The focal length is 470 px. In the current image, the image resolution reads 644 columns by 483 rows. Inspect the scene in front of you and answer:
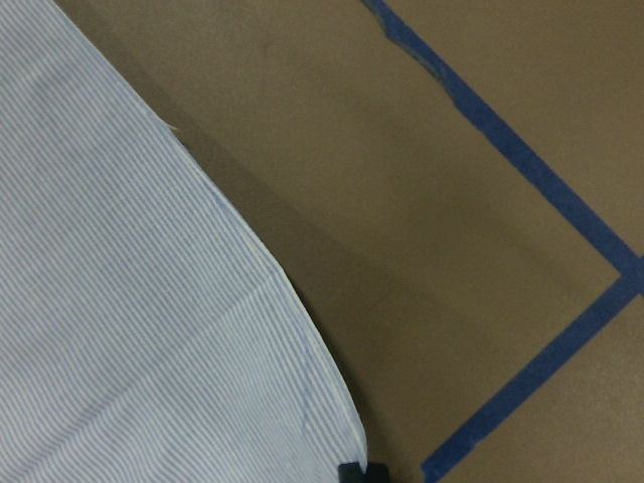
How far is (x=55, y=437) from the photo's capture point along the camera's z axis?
195 millimetres

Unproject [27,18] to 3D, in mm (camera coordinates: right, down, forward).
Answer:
(-130, -97, 203)

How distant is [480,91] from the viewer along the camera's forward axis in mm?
193

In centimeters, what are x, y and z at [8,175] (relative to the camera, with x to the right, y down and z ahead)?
(-13.8, -2.8, 20.3)

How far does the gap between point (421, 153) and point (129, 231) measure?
12.8cm

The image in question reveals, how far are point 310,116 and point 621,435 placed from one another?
0.599ft

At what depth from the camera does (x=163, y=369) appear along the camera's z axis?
0.196m

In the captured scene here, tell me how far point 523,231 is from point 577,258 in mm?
24

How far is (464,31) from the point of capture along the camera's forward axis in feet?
0.635

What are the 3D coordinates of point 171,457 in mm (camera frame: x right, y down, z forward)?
(-62, 89, 191)

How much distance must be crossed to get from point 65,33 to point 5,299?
119 millimetres

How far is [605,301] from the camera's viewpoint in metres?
0.189

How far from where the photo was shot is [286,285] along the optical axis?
0.625 ft

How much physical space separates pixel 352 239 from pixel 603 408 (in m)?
0.122

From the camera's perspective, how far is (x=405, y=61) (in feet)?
0.638

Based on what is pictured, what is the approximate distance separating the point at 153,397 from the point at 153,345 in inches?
0.84

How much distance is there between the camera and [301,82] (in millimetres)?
197

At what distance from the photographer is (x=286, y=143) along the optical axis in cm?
19.7
